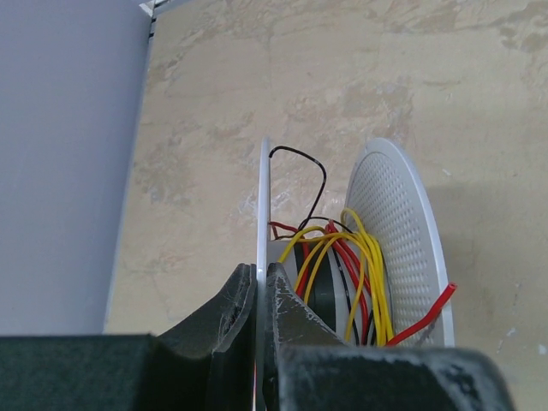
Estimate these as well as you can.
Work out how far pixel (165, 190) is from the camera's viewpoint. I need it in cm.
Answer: ~49.5 cm.
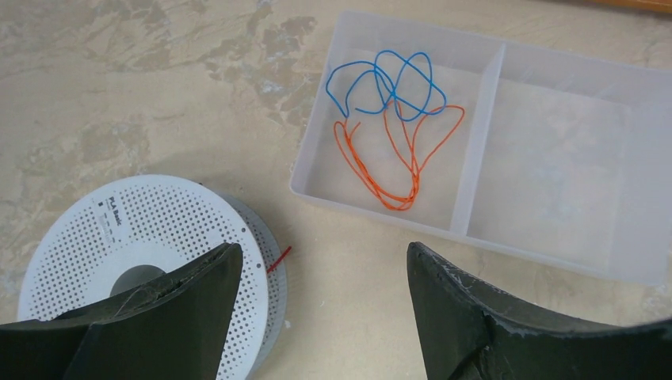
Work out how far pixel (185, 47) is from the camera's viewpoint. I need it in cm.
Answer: ~36.6 cm.
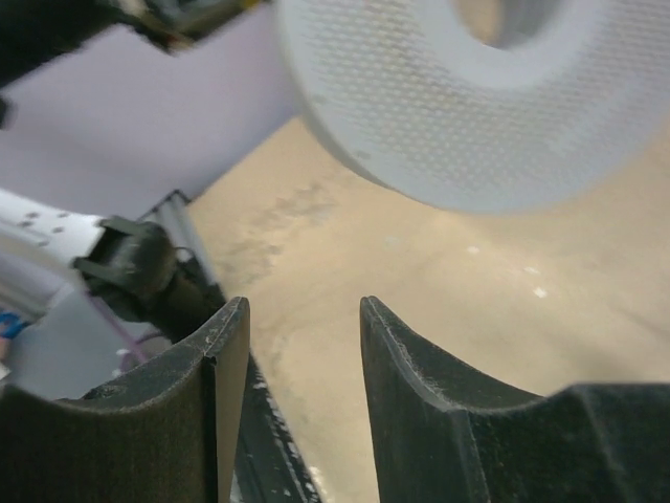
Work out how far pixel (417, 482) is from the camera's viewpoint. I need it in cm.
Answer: ~7.4 cm.
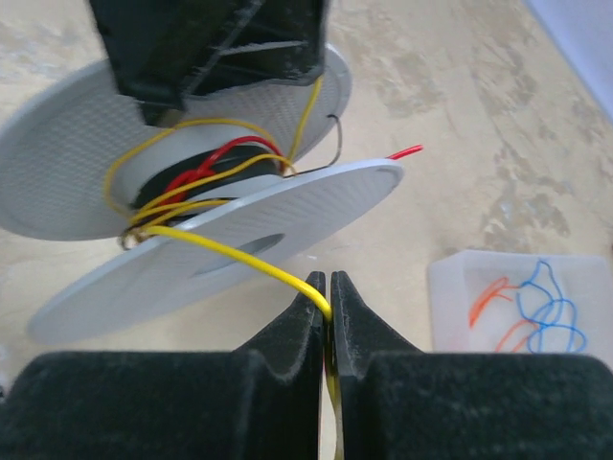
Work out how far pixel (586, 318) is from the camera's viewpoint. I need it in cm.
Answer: ~40.4 cm.
